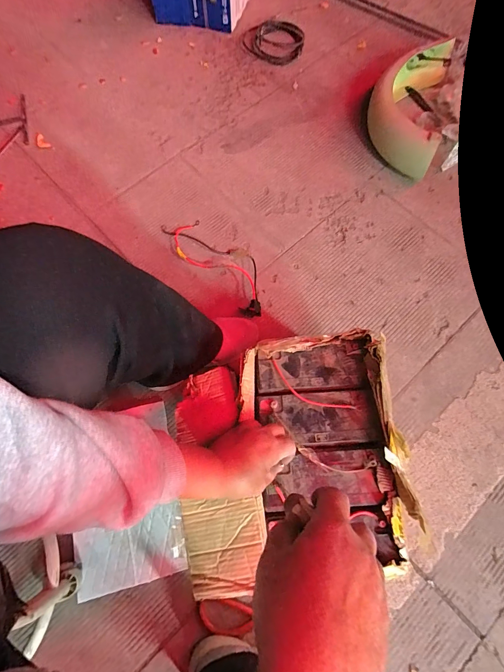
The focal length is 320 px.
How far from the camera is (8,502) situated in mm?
220

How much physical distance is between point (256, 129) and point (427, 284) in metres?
0.60

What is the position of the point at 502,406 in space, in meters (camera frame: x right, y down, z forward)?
(0.502, 0.142, 0.650)

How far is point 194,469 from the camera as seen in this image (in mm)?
357

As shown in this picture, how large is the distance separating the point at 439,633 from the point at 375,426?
0.40m

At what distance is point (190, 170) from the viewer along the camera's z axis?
827 mm

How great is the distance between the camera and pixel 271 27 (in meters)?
1.00

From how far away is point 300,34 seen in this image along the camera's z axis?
3.262 ft

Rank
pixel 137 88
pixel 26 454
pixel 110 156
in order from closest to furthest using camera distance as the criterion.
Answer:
pixel 26 454, pixel 110 156, pixel 137 88

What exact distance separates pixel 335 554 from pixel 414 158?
0.85 metres

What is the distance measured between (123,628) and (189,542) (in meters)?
0.32

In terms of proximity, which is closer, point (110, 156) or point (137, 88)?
point (110, 156)

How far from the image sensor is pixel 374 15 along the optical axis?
1.05m

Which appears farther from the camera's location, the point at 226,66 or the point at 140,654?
the point at 226,66

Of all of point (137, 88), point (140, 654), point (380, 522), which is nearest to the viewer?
point (380, 522)

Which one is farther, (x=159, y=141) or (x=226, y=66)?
(x=226, y=66)

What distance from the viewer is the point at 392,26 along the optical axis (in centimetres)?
101.0

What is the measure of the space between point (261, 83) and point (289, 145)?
9.72 inches

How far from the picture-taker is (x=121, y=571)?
55.7 centimetres

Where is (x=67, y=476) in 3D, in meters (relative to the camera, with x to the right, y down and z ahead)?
(-0.133, 0.101, 0.232)

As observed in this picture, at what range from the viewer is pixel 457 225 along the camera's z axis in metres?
0.80

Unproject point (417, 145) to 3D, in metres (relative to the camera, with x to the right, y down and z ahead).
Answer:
(0.379, -0.435, 0.746)

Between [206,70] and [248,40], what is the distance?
0.20 metres
